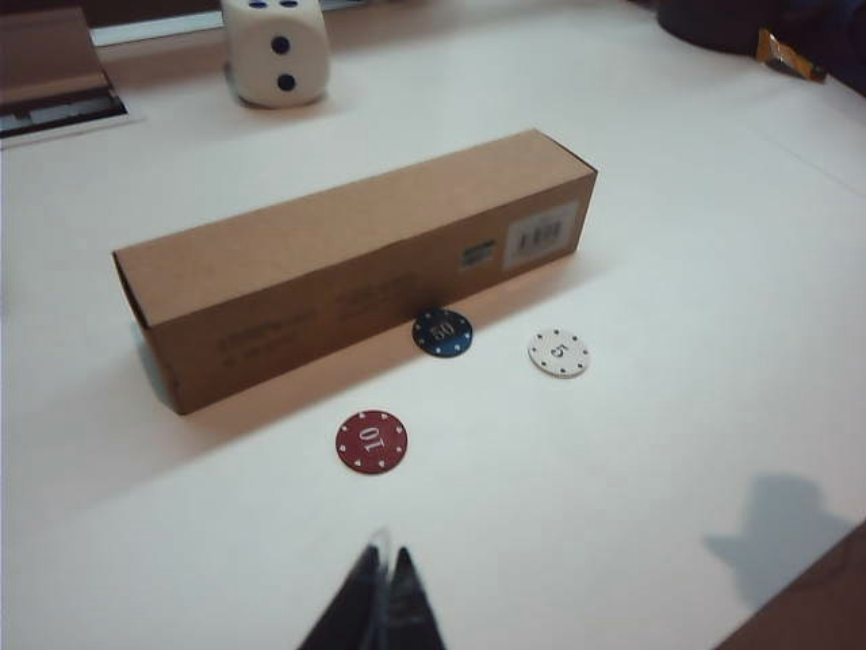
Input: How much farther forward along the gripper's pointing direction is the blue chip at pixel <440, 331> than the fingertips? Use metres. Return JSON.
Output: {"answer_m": 0.275}
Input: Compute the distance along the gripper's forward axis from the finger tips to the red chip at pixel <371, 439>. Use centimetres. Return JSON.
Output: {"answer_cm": 19.6}
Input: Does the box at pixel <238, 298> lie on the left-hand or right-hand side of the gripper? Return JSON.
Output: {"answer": "left"}
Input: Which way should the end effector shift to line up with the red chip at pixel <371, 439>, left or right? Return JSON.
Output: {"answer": "left"}
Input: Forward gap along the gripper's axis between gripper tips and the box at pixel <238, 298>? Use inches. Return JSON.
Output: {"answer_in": 8.3}
